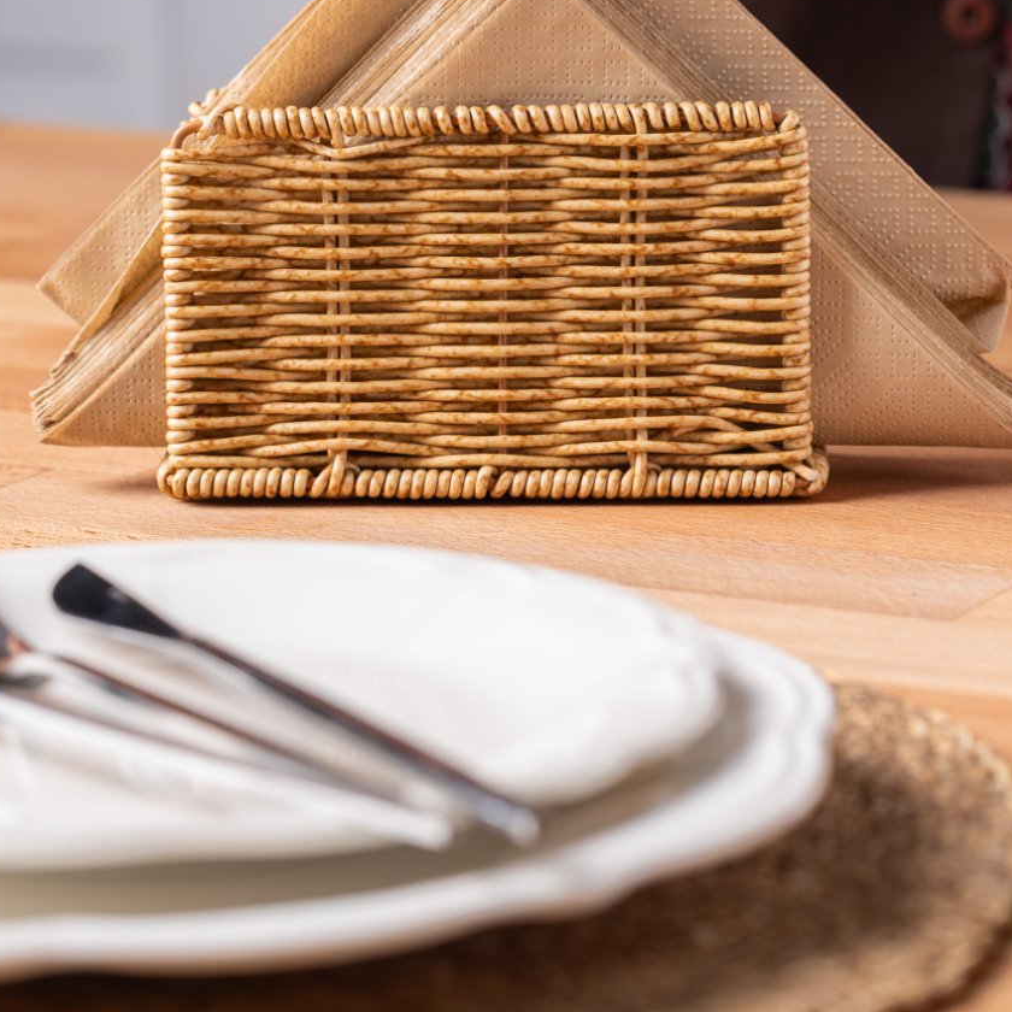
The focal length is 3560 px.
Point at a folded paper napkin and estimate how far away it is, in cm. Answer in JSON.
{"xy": [581, 39], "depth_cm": 83.8}
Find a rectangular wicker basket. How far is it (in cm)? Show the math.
Position in the image: (490, 304)
Opposite edges: (171, 304), (804, 304)
Size in pixels = 804 - 171 = 633 px
Physical size: about 14.8 cm
Depth = focal length * physical size / size in pixels = 3560 * 14.8 / 633 = 83.2 cm
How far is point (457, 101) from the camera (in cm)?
83.6
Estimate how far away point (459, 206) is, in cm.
83.1
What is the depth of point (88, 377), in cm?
84.9
